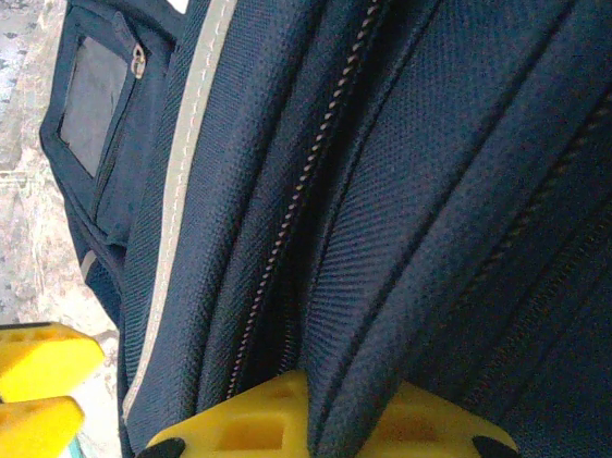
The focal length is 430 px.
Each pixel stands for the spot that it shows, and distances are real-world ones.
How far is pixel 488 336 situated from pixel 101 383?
520mm

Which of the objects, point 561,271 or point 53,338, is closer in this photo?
point 561,271

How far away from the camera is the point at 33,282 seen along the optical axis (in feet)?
2.093

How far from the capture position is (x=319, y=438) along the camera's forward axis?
61 millimetres

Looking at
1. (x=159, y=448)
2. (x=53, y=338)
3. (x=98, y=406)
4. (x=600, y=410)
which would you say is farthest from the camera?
(x=98, y=406)

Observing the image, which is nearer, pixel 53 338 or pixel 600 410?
pixel 600 410

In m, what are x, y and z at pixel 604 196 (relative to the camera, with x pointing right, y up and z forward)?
(0.052, 0.006, 0.072)

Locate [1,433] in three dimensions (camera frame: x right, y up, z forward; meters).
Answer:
(-0.117, -0.079, 0.167)

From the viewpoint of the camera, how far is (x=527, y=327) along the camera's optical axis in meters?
0.081

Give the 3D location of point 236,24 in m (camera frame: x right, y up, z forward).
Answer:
(-0.011, 0.034, 0.071)

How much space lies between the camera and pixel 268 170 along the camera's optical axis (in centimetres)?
6.9

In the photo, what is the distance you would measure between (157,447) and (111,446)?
53.0cm

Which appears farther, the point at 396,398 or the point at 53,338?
the point at 53,338

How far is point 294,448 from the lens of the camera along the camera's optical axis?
0.060 meters

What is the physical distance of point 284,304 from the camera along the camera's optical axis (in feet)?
0.262

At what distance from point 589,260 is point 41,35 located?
608 millimetres

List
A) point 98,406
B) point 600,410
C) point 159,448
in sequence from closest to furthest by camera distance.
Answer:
1. point 159,448
2. point 600,410
3. point 98,406

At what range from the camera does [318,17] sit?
0.197 ft

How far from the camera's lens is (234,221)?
72 millimetres

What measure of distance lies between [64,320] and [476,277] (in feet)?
2.039

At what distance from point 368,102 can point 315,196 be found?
0.017 metres

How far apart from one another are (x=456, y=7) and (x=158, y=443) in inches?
2.87

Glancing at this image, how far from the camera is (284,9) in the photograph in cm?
6.1
